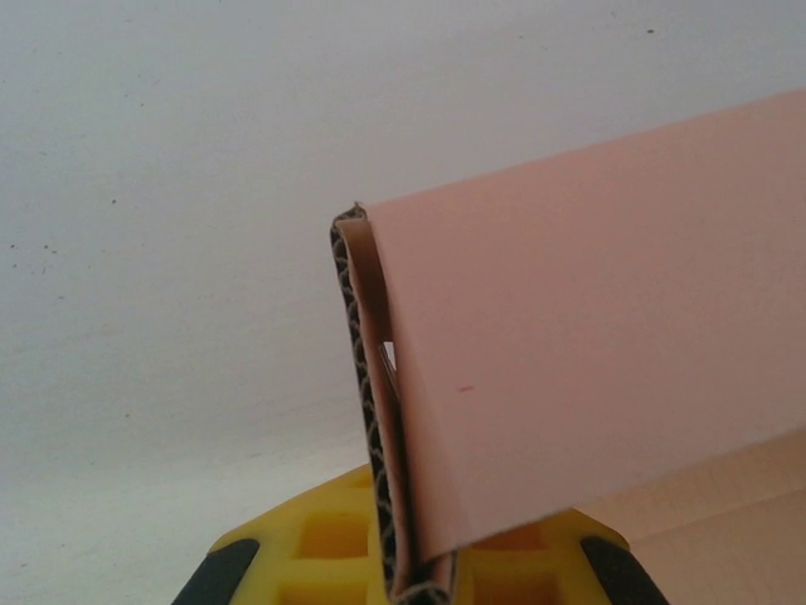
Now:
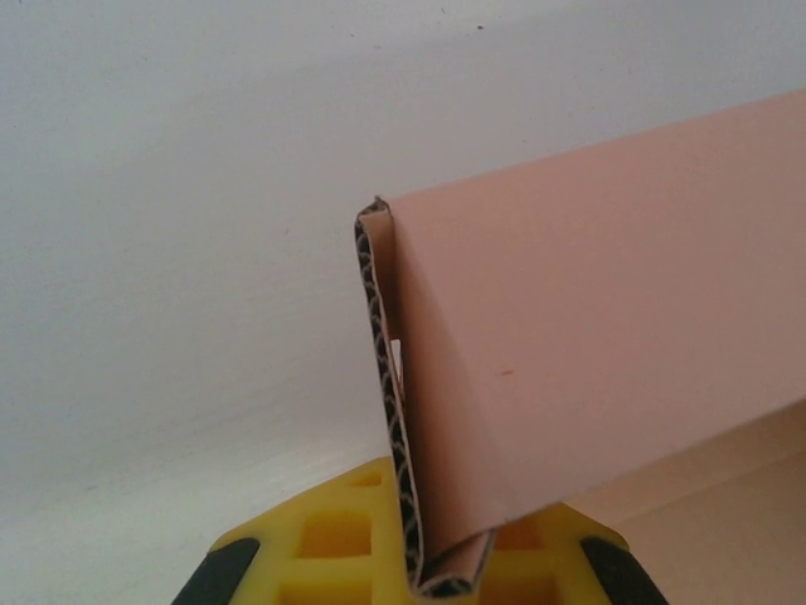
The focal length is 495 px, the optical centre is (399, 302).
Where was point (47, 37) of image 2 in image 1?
[240, 21]
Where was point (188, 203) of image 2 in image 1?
[357, 179]
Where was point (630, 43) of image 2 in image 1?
out of view
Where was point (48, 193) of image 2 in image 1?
[233, 163]
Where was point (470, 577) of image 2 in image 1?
on the gripper
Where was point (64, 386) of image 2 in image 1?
[238, 342]
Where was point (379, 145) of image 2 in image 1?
[541, 132]
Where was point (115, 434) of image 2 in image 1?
[280, 391]
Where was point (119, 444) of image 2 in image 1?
[283, 401]
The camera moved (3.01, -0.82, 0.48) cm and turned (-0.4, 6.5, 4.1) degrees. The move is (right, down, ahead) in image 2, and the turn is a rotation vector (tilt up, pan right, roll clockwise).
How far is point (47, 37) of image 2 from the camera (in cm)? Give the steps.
Match in image 1: (240, 21)
Lens distortion: small
Corrected for the turn = (240, 21) rotated by (0.4, -6.5, -4.1) degrees = (153, 18)
Parallax in x = 153 - 47 = 106 px
Pixels from centre = 153 - 399 = -246 px
Depth = (focal length · move right - pixels from centre · move ahead) / parallax = (495 · 3.01 - (-246) · 0.48) / 106 = (1489.95 - (-118.08)) / 106 = 1608.03 / 106 = 15.2 cm
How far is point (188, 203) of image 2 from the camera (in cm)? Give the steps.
Match in image 1: (357, 179)
Lens distortion: small
Corrected for the turn = (357, 179) rotated by (0.4, -6.5, -4.1) degrees = (291, 179)
Parallax in x = 291 - 188 = 103 px
Pixels from centre = 291 - 399 = -108 px
Depth = (focal length · move right - pixels from centre · move ahead) / parallax = (495 · 3.01 - (-108) · 0.48) / 103 = (1489.95 - (-51.84)) / 103 = 1541.79 / 103 = 15.0 cm
